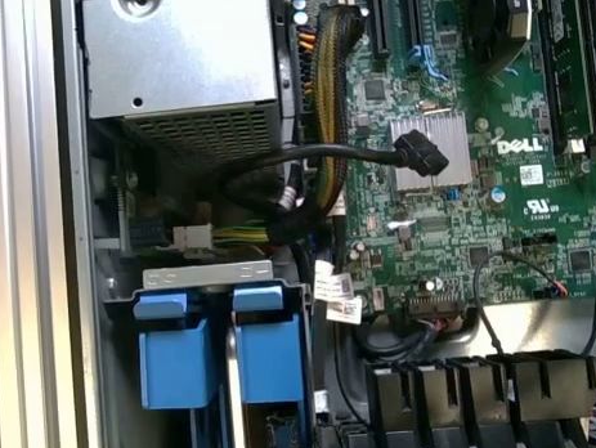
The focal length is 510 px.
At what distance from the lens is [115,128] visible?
0.567ft

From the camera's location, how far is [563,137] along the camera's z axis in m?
0.306

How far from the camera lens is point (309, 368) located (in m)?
0.167

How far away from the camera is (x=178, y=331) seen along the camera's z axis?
0.166m

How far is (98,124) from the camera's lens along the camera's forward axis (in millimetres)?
169

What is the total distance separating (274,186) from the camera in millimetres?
302

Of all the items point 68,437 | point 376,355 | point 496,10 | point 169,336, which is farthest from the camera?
point 68,437

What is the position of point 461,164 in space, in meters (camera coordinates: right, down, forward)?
(0.094, -0.034, 0.303)

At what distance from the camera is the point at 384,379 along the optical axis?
0.747ft

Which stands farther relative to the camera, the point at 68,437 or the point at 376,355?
the point at 68,437

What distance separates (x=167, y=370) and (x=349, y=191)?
177mm

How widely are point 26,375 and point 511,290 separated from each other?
311 millimetres

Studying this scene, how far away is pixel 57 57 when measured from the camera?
16.2cm

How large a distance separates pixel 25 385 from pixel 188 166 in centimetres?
20.3

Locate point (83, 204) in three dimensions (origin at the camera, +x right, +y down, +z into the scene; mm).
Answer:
(-69, -6, 158)

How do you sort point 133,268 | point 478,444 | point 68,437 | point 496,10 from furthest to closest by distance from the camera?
1. point 68,437
2. point 496,10
3. point 478,444
4. point 133,268

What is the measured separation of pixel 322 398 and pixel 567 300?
0.188 metres

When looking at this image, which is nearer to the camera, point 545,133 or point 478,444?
point 478,444

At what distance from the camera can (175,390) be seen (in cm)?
16.4

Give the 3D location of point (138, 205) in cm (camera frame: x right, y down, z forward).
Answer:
(-6.2, -0.7, 19.5)

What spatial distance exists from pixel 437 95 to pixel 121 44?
8.15 inches

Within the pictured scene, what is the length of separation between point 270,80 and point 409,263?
0.173 metres

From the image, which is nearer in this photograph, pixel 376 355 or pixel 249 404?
pixel 249 404
